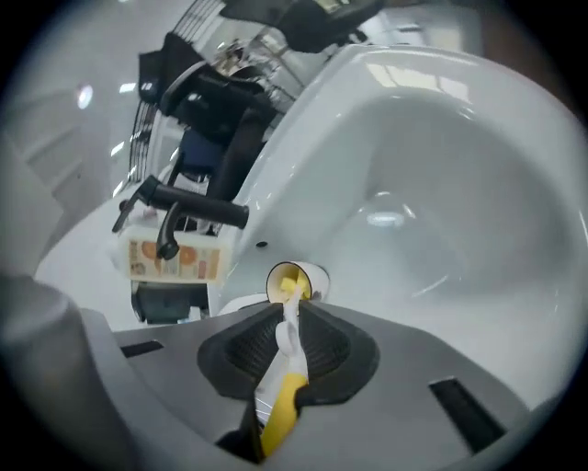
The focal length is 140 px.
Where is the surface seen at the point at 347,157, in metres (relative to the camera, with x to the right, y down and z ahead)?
(0.070, -0.094, 0.154)

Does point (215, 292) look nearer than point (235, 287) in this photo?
No

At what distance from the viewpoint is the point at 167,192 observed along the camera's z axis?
158 mm

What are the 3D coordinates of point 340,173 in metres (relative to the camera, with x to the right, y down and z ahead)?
(0.064, -0.078, 0.169)

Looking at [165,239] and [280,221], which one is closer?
[165,239]

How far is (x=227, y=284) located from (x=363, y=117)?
14.91 inches

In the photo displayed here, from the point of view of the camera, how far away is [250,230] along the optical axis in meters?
0.227

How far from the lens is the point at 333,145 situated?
14.4 cm

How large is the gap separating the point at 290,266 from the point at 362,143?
193mm

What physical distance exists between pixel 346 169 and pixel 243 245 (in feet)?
0.665

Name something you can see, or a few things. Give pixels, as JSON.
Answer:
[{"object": "brush", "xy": [285, 396]}]

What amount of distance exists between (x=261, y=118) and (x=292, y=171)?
446 mm

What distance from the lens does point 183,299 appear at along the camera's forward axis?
1055mm

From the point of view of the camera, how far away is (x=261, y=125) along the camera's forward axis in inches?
17.35

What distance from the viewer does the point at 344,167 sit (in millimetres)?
164

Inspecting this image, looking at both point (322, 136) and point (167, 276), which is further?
point (167, 276)

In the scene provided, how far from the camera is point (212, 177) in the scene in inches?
28.10

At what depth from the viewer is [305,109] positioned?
163 mm
